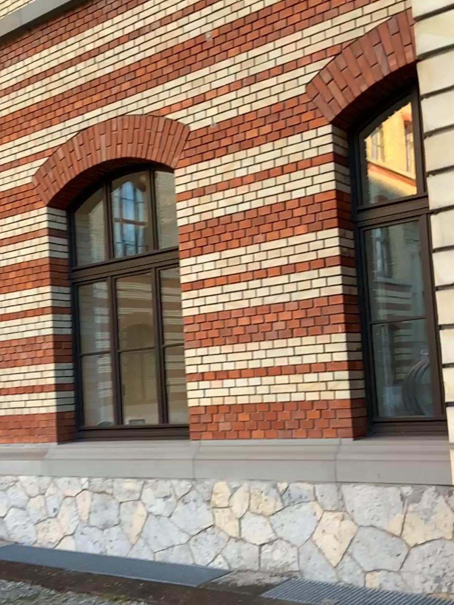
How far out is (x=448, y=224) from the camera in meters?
1.34

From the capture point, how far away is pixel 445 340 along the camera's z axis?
132 cm

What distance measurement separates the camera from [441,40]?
136 cm

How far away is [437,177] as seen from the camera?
1.36m

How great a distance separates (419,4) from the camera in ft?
4.61
